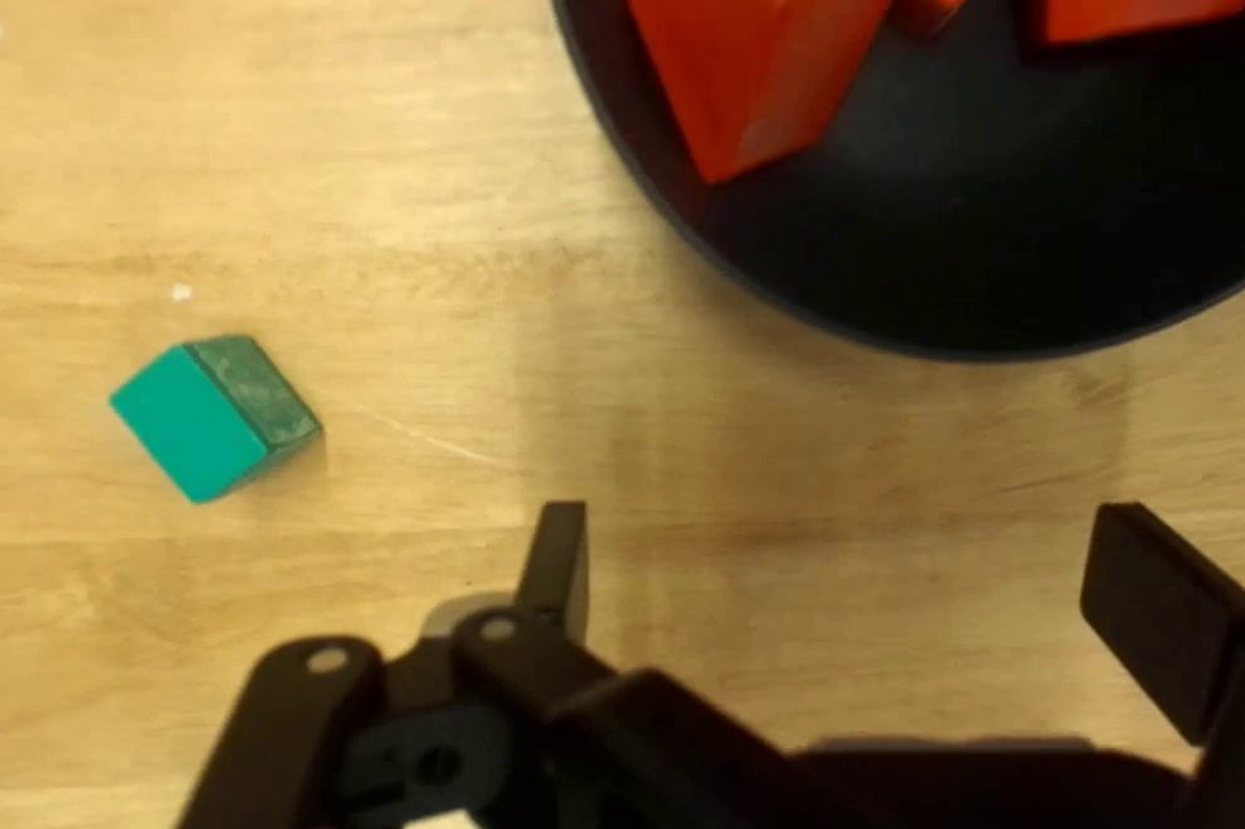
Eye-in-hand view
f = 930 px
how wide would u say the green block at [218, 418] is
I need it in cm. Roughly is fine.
about 4 cm

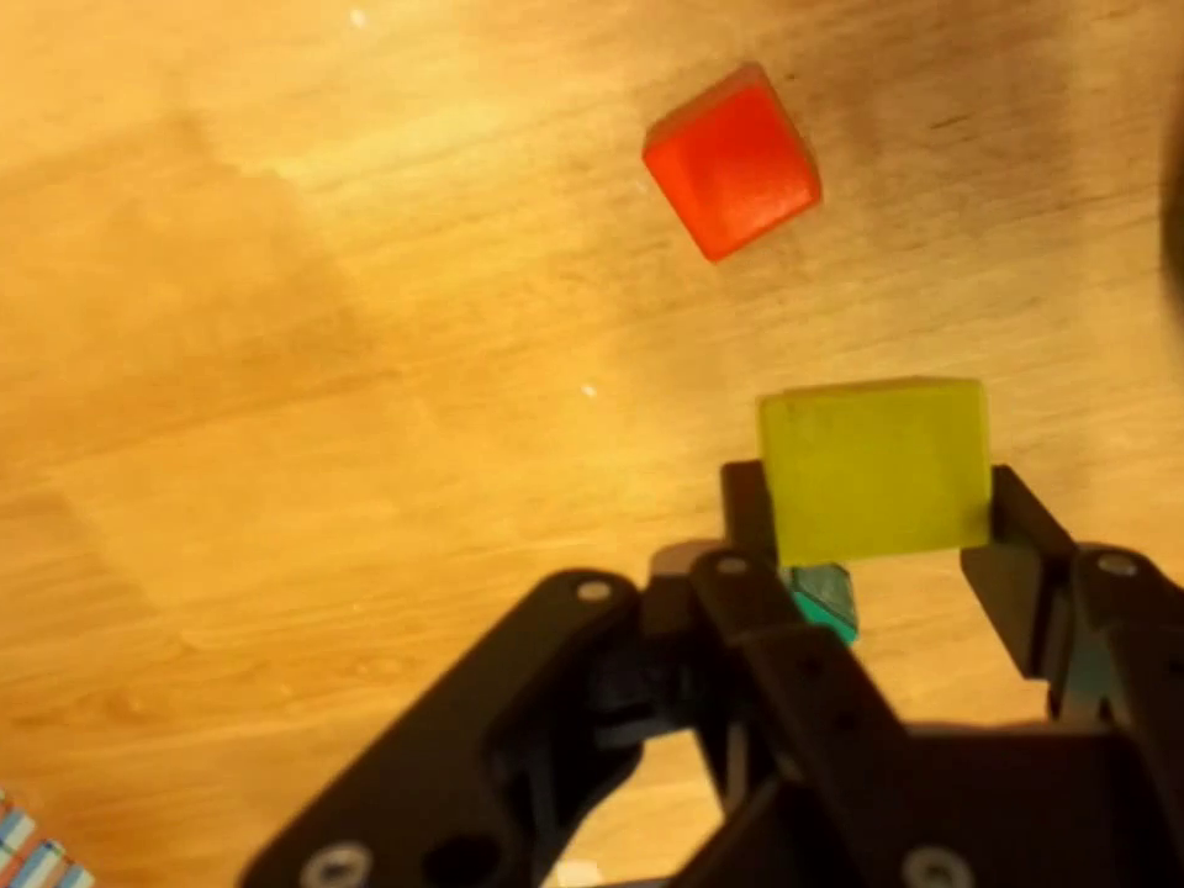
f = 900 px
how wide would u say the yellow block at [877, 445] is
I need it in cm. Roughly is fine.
about 4 cm

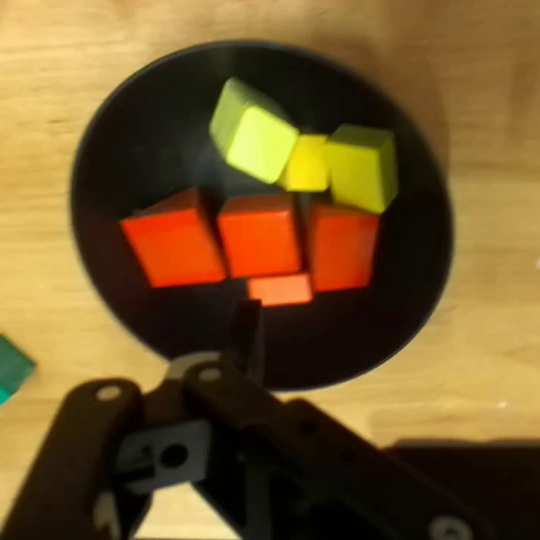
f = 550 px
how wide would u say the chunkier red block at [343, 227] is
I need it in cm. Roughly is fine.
about 3 cm

